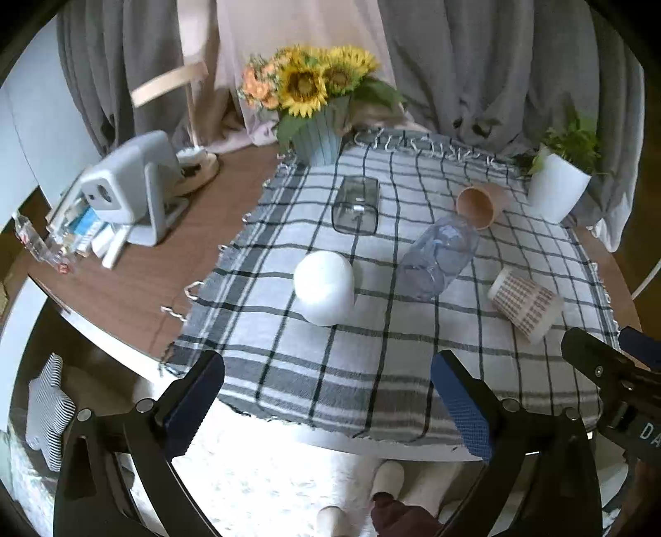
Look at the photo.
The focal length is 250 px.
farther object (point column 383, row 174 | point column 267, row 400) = Point column 383, row 174
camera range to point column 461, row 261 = 277 millimetres
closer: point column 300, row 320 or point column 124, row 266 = Point column 300, row 320
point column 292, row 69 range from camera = 296 millimetres
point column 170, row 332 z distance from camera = 289 millimetres
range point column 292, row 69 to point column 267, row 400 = 461 millimetres
